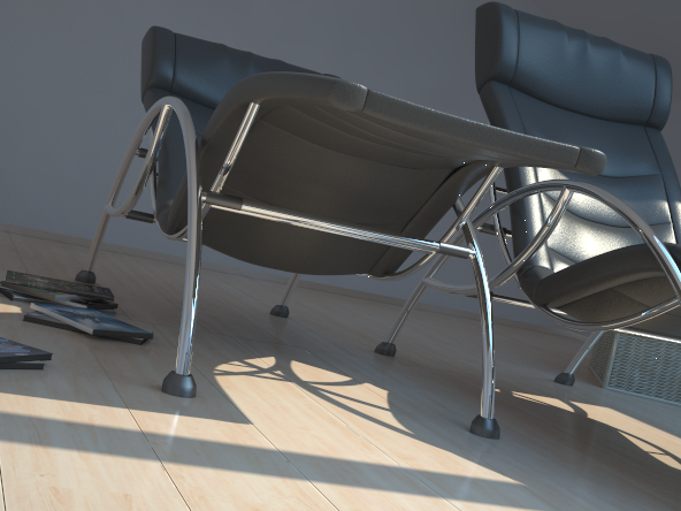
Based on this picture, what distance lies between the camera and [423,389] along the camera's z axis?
9.75ft

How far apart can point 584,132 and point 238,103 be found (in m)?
1.49

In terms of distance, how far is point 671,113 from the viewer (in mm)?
5851

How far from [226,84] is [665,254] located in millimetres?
1834

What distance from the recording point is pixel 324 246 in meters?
2.86

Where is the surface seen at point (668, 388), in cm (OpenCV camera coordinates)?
(129, 52, 395)

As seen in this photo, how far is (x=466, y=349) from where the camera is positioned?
4339mm

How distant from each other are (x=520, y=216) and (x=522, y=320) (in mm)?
3335

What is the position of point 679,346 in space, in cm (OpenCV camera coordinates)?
(132, 36, 393)

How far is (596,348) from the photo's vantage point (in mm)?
4579

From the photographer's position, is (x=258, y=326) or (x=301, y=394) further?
(x=258, y=326)

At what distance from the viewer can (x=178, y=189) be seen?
2715mm

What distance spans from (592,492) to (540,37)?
1.77 metres

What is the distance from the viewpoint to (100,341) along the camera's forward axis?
2.62m

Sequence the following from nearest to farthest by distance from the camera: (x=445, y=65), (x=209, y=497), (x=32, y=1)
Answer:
(x=209, y=497) → (x=32, y=1) → (x=445, y=65)

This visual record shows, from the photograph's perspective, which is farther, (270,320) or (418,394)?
(270,320)

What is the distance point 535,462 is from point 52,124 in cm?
363

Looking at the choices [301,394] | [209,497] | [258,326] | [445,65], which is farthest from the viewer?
[445,65]

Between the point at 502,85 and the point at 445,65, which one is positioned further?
the point at 445,65

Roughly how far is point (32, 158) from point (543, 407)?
312cm

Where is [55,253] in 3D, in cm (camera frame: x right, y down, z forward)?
(-127, -1, 460)

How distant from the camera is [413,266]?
2.84 m

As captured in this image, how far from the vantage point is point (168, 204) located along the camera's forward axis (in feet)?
9.53
